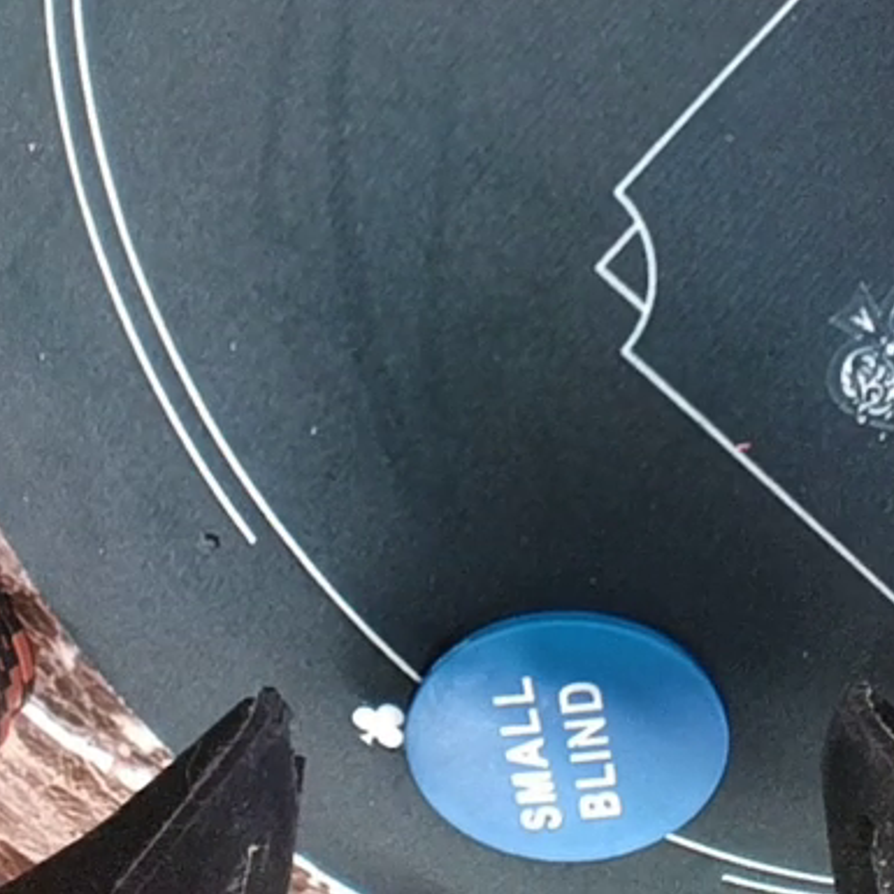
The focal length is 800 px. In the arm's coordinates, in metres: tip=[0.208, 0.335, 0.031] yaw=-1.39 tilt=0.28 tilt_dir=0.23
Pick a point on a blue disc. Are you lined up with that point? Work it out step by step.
Blue disc: pixel (567, 734)
Where the gripper would land: (564, 693)
Gap right in the picture ≈ 0.001 m
Gap up in the picture ≈ -0.007 m
Picture right, in the arm's axes = (cos(yaw), sin(yaw)) = (cos(-1.39), sin(-1.39)) = (0.180, -0.984)
Picture up, in the arm's axes = (-sin(yaw), cos(yaw)) = (0.984, 0.180)
Move = gap right × picture right + gap up × picture up = 0.001 × (0.180, -0.984) + (-0.007) × (0.984, 0.180) = (-0.007, -0.002) m
Goal = tip + move = (0.208, 0.335) + (-0.007, -0.002) = (0.201, 0.333) m
Distance to move = √((-0.007)² + (-0.002)²) = 0.007 m
Lined up (within 0.02 m)? 0.007 < 0.02, so yes
